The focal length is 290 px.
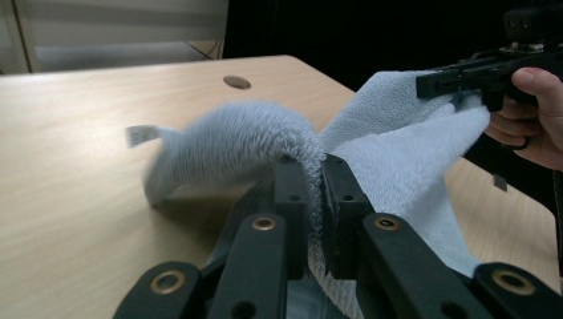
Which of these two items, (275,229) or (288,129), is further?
(288,129)

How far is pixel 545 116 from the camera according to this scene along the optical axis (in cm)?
27.0

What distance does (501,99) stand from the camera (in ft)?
0.947

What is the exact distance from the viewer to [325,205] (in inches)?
3.69

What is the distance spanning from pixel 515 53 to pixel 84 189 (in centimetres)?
42.9

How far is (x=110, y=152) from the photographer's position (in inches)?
11.46

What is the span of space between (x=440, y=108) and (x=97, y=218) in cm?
34.1

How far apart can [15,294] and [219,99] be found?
32.4 cm

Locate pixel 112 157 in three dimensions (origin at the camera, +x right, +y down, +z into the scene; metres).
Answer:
(-0.170, -0.002, 0.287)

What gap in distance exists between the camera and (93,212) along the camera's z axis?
23.6 cm

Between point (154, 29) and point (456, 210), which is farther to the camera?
point (154, 29)

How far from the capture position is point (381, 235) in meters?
0.066

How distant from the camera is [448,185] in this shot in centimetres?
44.0

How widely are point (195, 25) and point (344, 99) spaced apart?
57.67 inches

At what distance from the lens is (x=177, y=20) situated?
160.8cm

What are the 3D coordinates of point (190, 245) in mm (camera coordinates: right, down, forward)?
(-76, 71, 240)

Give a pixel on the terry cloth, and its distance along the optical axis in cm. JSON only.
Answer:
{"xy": [239, 142], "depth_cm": 14.3}
